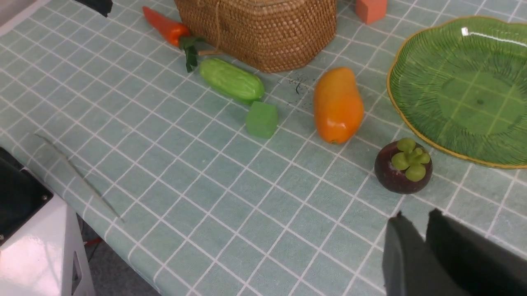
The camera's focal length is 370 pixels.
Which way should the mangosteen be pushed to move it toward the middle of the photo, left or right? Left.
If something struck the mangosteen on its left as seen in the photo, would the mangosteen move toward the middle or the edge of the frame? The edge.
